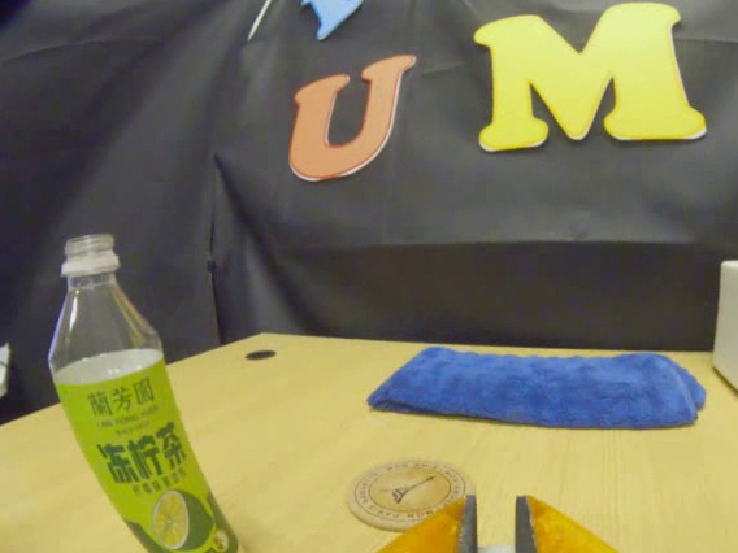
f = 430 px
Of the two, the spot at pixel <174, 334> and the spot at pixel <646, 91>, the one nearest the camera is the spot at pixel <646, 91>.
Taking depth into account, the spot at pixel <174, 334> and the spot at pixel <611, 261> are 1.013 m apart.
The depth of the spot at pixel <611, 261> is 0.587 m.
